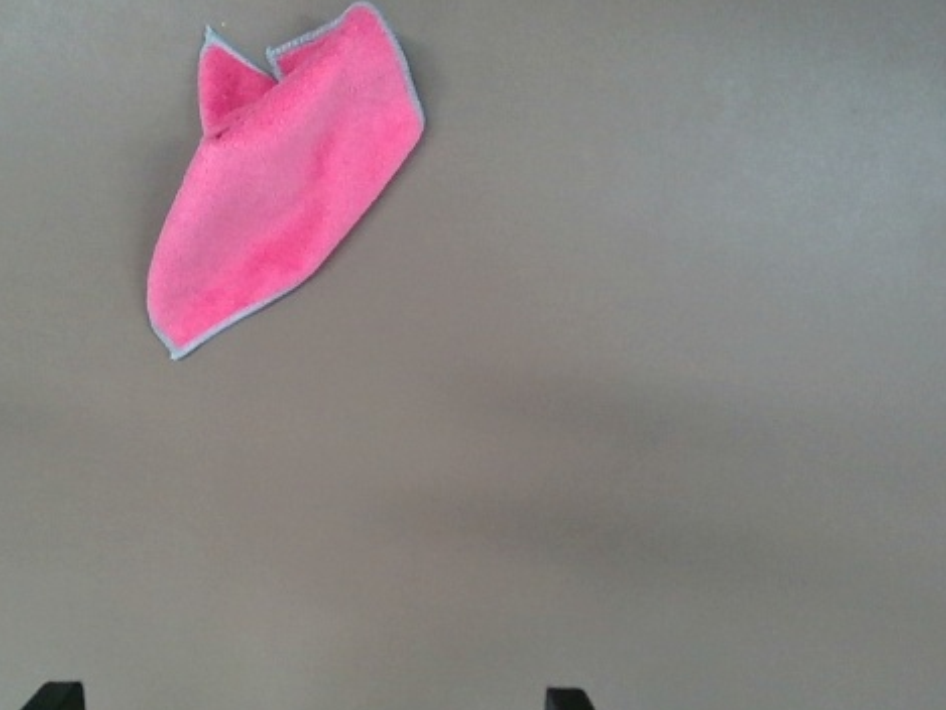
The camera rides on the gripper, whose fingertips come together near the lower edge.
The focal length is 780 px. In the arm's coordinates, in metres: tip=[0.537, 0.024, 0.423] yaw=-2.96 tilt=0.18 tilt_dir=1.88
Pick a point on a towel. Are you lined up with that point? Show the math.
Towel: pixel (279, 182)
Spot straight below the gripper: (339, 330)
Gap right in the image ≈ -0.037 m
Gap up in the image ≈ 0.104 m
Image right, in the arm's axes = (cos(yaw), sin(yaw)) = (cos(-2.96), sin(-2.96)) = (-0.984, -0.181)
Image up, in the arm's axes = (-sin(yaw), cos(yaw)) = (0.181, -0.984)
Move = gap right · image right + gap up · image up = -0.037 · (-0.984, -0.181) + 0.104 · (0.181, -0.984) = (0.055, -0.096) m
New position = tip + move = (0.537, 0.024) + (0.055, -0.096) = (0.592, -0.072) m
Length of the move = √(0.055² + (-0.096)²) = 0.111 m
Lined up (within 0.02 m)? 0.111 ≥ 0.02, so no
